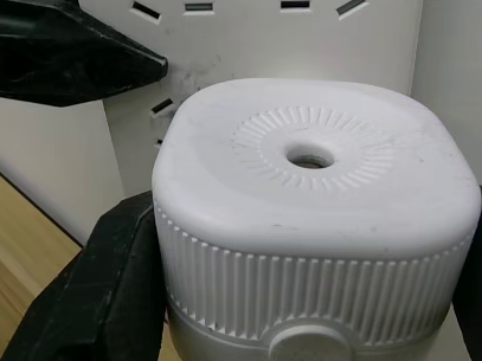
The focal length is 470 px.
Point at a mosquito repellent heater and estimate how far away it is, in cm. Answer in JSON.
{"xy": [315, 221], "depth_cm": 6.6}
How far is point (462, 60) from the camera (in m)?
0.14
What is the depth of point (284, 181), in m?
0.07
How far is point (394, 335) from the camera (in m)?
0.07
